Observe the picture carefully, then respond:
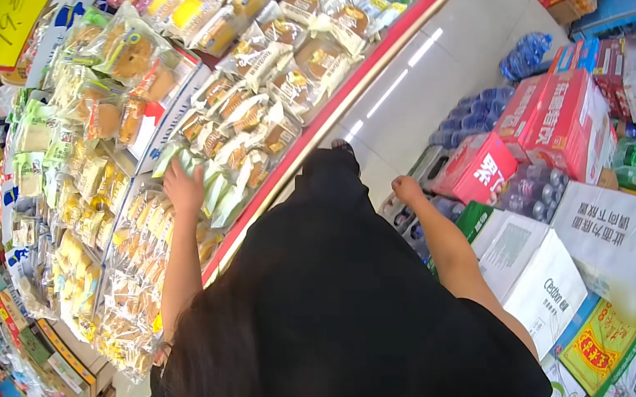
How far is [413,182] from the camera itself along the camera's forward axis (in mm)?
598

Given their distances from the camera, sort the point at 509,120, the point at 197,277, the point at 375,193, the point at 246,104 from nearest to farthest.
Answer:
the point at 197,277, the point at 246,104, the point at 509,120, the point at 375,193

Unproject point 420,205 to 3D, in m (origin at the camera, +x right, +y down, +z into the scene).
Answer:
(0.215, 0.013, 0.509)

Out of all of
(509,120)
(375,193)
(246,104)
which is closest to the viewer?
(246,104)

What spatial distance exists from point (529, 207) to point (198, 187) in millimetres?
874

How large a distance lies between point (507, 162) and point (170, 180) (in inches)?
39.52

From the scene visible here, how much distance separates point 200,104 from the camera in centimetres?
50.0

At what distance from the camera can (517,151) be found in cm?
66.3

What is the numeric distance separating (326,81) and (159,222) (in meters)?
0.488

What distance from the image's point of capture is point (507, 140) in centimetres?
69.6

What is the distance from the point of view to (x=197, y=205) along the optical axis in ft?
1.541

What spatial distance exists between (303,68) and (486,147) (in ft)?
2.060

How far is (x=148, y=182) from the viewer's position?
0.529 metres

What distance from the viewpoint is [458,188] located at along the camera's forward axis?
2.369 ft

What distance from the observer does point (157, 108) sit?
1.605 ft

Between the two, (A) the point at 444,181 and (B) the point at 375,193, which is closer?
(A) the point at 444,181

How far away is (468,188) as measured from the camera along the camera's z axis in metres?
0.723

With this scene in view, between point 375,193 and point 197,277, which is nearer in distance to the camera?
point 197,277

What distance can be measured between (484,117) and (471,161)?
0.367 m

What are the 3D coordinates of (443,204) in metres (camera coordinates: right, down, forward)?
(0.422, 0.016, 0.790)

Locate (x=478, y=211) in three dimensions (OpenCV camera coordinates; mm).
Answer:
(434, 30, 591)

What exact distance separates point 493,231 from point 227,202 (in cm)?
60.3
